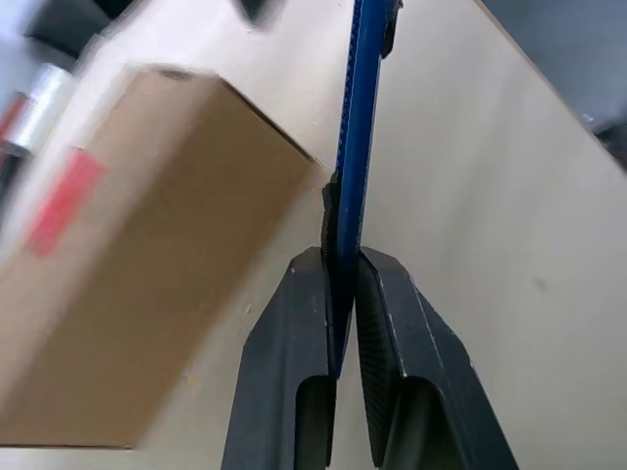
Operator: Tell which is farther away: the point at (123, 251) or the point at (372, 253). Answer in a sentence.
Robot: Of the point at (123, 251) and the point at (372, 253), the more distant from the viewpoint is the point at (123, 251).
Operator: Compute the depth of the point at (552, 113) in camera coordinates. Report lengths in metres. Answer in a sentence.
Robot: In this image, the depth of the point at (552, 113) is roughly 0.126 m.
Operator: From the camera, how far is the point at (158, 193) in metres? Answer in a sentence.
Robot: Along the camera's viewing axis, the point at (158, 193) is 0.134 m out.
